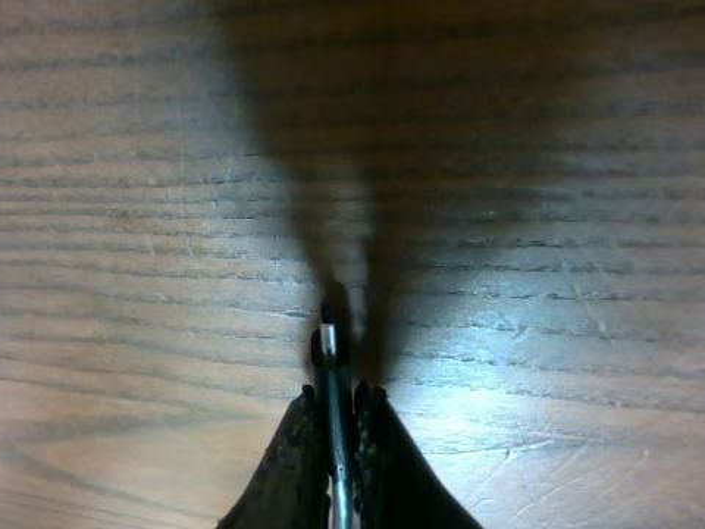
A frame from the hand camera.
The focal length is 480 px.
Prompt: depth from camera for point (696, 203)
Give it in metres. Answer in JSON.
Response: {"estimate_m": 0.063}

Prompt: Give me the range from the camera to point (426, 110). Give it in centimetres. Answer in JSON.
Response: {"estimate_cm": 5.9}

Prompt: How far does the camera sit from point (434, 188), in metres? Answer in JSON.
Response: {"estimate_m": 0.066}

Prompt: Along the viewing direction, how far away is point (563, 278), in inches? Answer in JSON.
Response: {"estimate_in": 2.9}

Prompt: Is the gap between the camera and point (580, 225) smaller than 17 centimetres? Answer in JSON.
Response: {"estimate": true}

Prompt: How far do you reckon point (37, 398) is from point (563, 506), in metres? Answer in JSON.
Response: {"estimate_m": 0.139}

